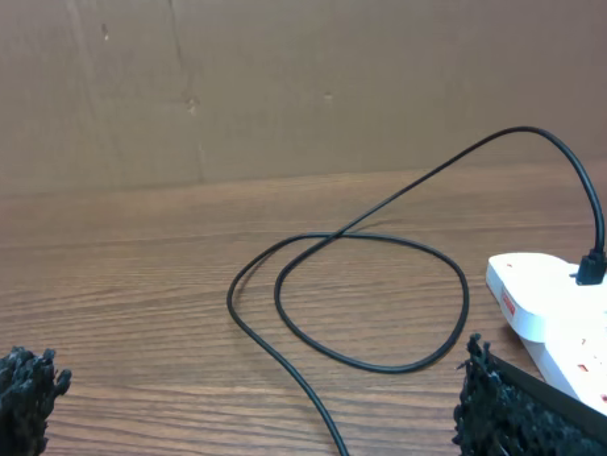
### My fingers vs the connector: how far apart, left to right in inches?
To line the gripper up with the connector, it needs to move 8.3 inches to the right.

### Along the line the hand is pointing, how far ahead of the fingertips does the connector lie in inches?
The fingertips would draw even with the connector after a forward move of 6.4 inches.

